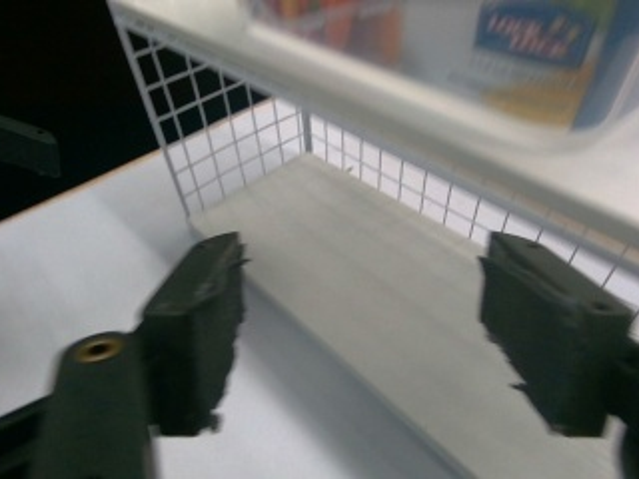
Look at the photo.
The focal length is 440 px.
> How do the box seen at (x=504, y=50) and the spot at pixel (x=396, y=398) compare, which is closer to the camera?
That's the box seen at (x=504, y=50).
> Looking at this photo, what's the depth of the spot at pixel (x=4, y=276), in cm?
Roughly 39.7 cm.
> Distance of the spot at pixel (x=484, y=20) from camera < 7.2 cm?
No
